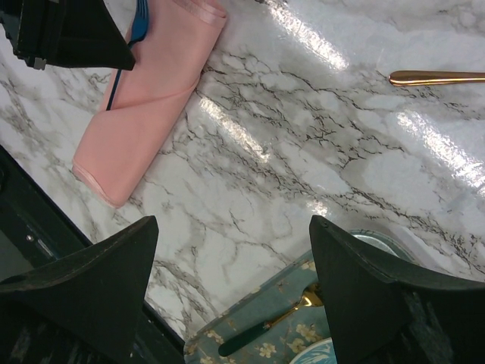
In the left-right direction, how far is the thin handle at pixel (399, 77) from the fingers? Round it.
=> Right 13 cm
For alignment with the blue fork, would you move the gripper left or right?
=> Left
Going 30 cm along the direction the fingers point: short of the blue fork still?
=> No
How far is the thin handle at pixel (399, 77) beyond where the jaws currently end, along the gripper axis? Round it.
=> Approximately 13 cm
